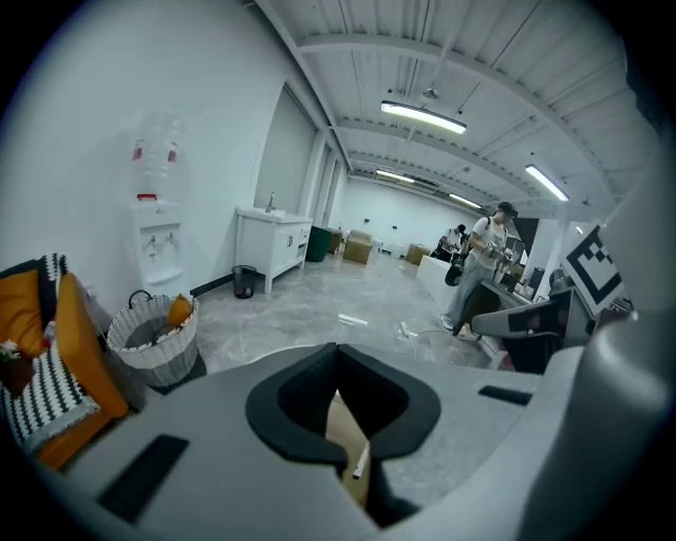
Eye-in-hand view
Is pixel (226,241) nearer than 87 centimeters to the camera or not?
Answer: no
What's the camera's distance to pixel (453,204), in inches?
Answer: around 180 inches
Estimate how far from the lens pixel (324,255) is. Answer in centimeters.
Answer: around 305 centimeters
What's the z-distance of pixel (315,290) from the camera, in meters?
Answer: around 1.92 meters
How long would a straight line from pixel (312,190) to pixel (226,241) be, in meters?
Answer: around 2.20 meters
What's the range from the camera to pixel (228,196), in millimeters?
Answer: around 1226 millimeters
